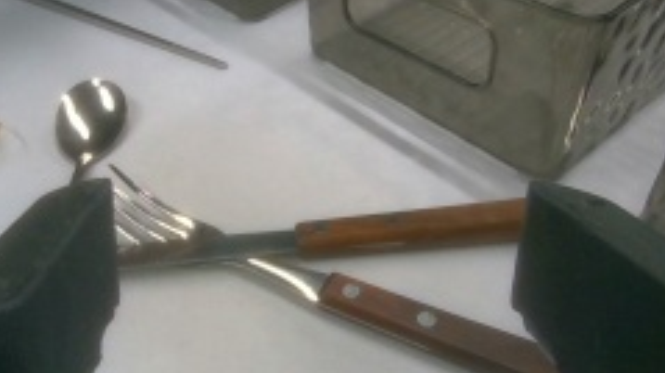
> How wide do my fingers need to spread to hold the spoon at (90,112)?
4.1 centimeters
> Which sits in front relative to the camera, the spoon at (90,112) or the knife at (485,224)?
The knife, I think.
> What's the depth of the fork in this frame?
I'd say 19.2 centimeters.
